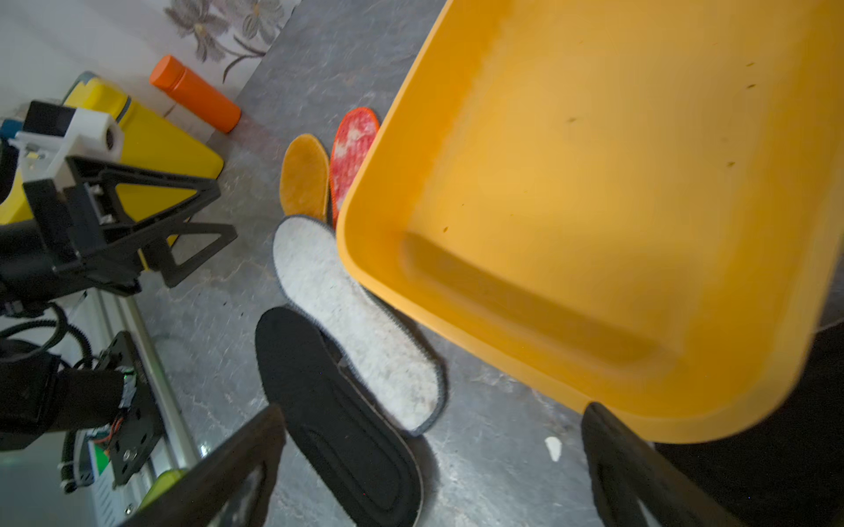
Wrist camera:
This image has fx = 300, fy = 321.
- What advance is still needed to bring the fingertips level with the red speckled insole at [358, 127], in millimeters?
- Roughly 330 mm ahead of the tips.
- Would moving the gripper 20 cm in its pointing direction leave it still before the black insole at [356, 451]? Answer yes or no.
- No
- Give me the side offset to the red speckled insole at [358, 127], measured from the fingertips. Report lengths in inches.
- 3.5 in to the left, approximately.
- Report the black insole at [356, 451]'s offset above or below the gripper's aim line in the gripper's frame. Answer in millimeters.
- The gripper should go 147 mm down.
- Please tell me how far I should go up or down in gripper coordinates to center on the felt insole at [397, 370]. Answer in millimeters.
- Go 97 mm down.
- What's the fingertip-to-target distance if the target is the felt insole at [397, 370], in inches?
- approx 6.0 in
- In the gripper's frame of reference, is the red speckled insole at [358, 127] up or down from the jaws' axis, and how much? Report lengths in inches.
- You'd move 2.3 in up.
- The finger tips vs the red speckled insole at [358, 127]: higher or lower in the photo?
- The finger tips are lower in the photo.
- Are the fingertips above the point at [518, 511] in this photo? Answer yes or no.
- Yes.
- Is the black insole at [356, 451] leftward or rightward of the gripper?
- The answer is left.
